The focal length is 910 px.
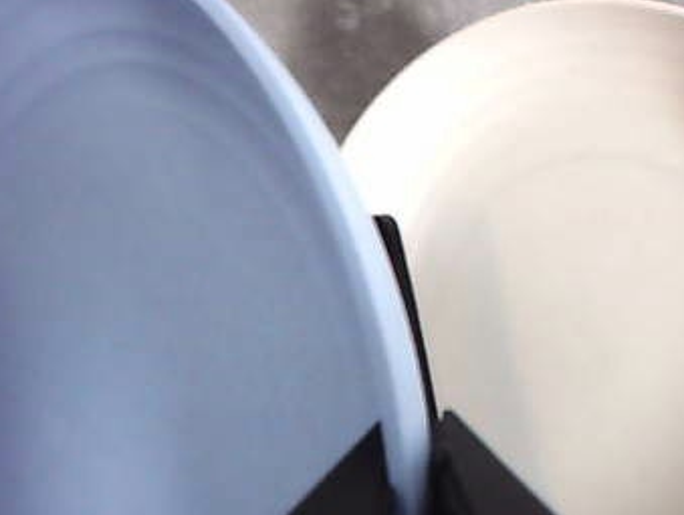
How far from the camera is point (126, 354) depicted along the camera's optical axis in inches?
7.14

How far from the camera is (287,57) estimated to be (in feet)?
1.19

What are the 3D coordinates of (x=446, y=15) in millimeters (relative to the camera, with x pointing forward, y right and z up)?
(409, 47, 109)

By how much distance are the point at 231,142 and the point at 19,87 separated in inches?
2.23

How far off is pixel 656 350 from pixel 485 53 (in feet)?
0.32

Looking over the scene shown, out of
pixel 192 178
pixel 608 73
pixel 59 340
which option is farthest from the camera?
pixel 608 73

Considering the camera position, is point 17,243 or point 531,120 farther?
point 531,120

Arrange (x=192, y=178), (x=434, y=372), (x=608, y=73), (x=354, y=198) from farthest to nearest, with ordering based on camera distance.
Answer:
(x=434, y=372), (x=608, y=73), (x=192, y=178), (x=354, y=198)

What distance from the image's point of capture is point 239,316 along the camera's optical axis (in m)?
0.16

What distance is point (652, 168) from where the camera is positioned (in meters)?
0.25

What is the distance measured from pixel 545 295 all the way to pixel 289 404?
5.60 inches

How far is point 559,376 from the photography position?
0.27 meters

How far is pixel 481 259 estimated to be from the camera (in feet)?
0.96

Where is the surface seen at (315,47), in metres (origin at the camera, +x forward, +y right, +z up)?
(0.370, -0.010, 0.084)

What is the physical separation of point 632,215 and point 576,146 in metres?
0.03

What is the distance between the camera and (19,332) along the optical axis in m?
0.20

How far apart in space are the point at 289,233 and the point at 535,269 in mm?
145

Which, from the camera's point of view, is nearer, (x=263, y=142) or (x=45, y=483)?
(x=263, y=142)

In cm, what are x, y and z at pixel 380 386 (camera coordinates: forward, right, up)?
(12.1, 0.5, -1.7)

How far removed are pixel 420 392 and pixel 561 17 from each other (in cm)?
15.7

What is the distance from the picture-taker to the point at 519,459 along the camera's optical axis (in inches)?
11.20

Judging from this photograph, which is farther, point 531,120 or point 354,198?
point 531,120

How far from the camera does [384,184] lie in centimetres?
29.1
